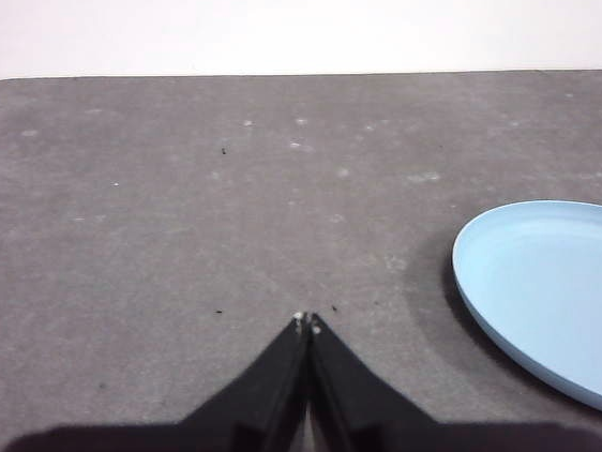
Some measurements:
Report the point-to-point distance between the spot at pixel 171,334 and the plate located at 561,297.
24.6cm.
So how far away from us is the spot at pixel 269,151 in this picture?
51.2cm.
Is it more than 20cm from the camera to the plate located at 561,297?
Yes.
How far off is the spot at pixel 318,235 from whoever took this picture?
37.8cm.
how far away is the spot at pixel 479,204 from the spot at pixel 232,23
46.8cm.
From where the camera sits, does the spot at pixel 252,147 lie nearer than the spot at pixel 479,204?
No.
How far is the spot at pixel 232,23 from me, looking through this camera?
70.8cm.
